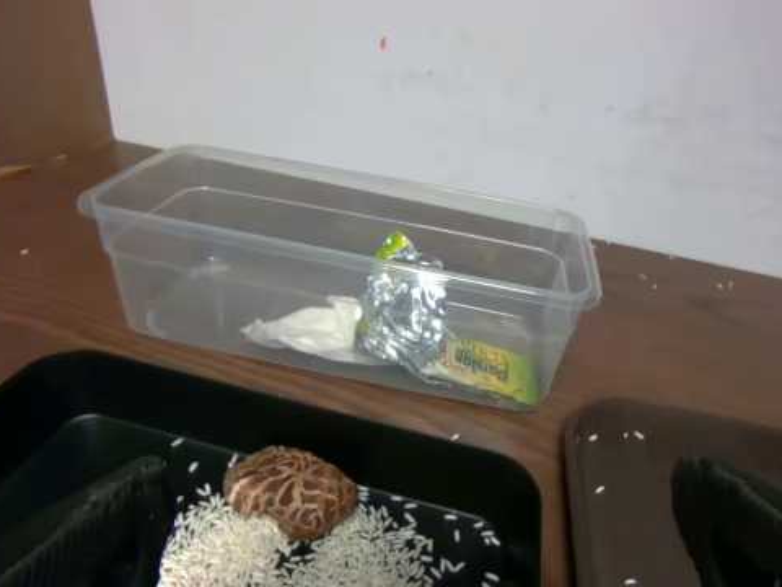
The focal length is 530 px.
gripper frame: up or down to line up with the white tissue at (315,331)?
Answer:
Down
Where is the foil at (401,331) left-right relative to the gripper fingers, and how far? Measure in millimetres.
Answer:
15 millimetres to the left
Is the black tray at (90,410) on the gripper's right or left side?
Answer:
Left
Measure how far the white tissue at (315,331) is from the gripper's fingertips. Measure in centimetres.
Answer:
Approximately 25.8 centimetres
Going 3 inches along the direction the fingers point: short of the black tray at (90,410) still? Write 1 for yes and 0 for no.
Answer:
1
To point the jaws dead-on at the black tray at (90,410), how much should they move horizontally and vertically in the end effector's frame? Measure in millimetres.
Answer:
188 millimetres to the left, 115 millimetres down
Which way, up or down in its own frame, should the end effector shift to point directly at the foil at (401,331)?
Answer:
Down
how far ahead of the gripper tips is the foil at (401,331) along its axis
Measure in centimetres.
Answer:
Approximately 21.7 centimetres
